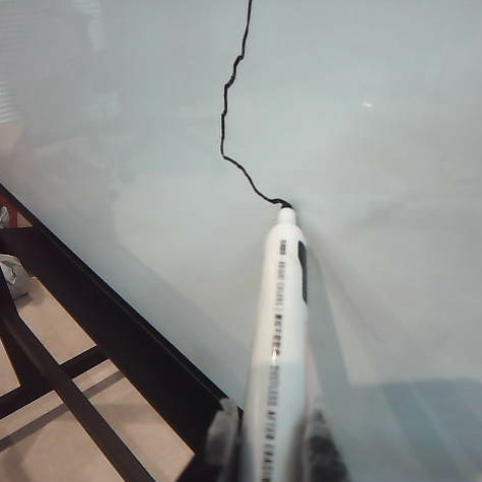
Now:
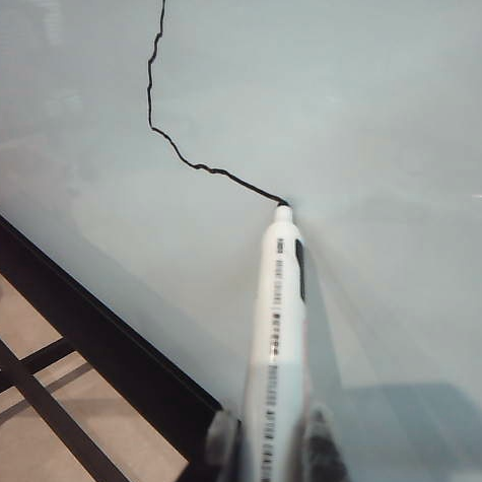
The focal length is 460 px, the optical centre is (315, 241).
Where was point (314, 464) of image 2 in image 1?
on the gripper
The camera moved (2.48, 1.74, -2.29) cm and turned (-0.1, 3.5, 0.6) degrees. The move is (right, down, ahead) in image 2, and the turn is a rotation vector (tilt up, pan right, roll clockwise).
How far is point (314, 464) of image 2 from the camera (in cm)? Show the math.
Same point in image 1: it moves with the camera, so can't triangulate
Depth ≈ 8.0 cm
